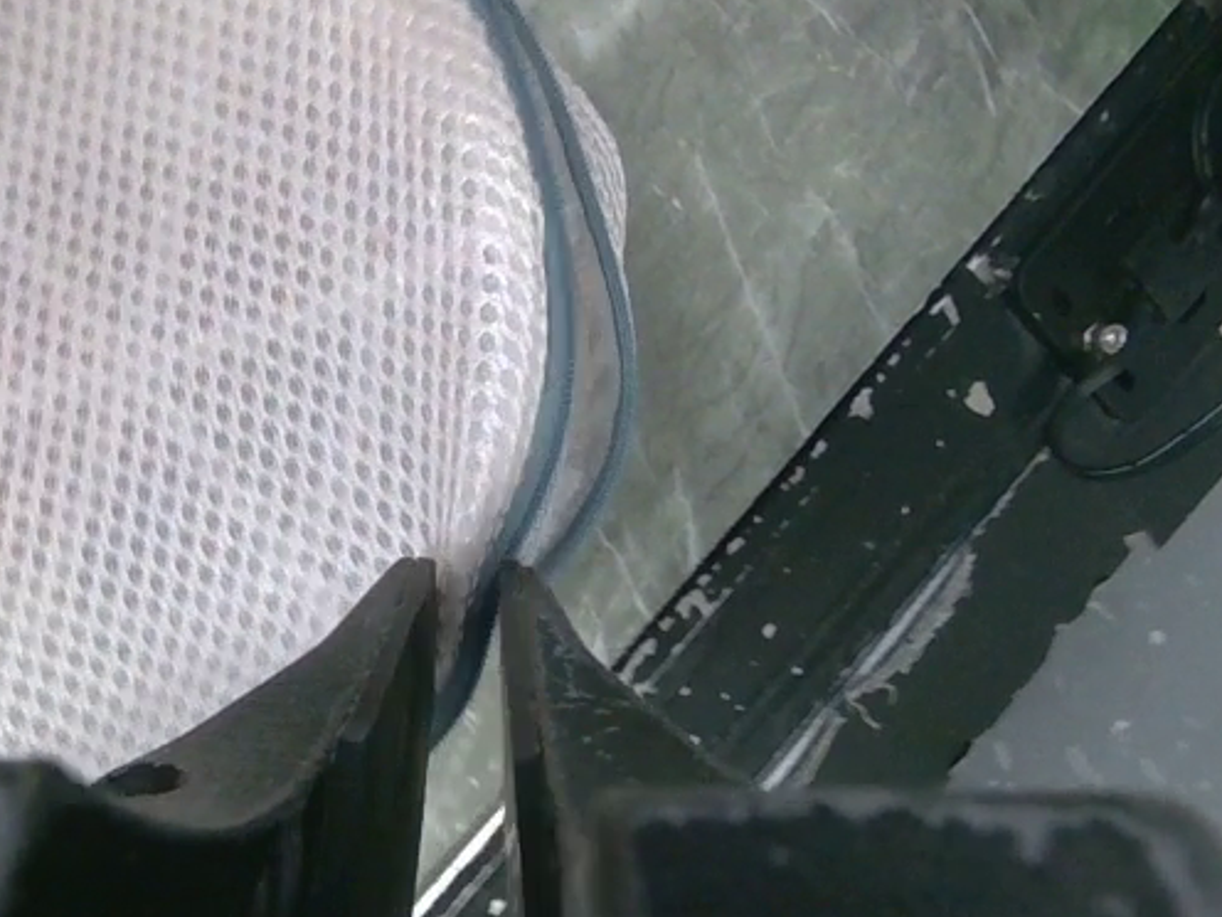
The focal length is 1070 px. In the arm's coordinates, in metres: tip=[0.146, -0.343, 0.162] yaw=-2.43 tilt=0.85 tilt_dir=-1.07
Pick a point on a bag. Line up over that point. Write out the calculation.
Bag: pixel (87, 301)
Spot straight below the gripper: (459, 572)
Error right in the image ≈ -0.055 m
Error up in the image ≈ 0.039 m
Image right, in the arm's axes = (cos(yaw), sin(yaw)) = (cos(-2.43), sin(-2.43)) = (-0.757, -0.653)
Image up, in the arm's axes = (-sin(yaw), cos(yaw)) = (0.653, -0.757)
Move = error right × image right + error up × image up = -0.055 × (-0.757, -0.653) + 0.039 × (0.653, -0.757) = (0.067, 0.006) m
Target = tip + move = (0.146, -0.343) + (0.067, 0.006) = (0.213, -0.337) m
Length of the move = √(0.067² + 0.006²) = 0.067 m
Lined up before moving (within 0.02 m)? 0.067 ≥ 0.02, so no
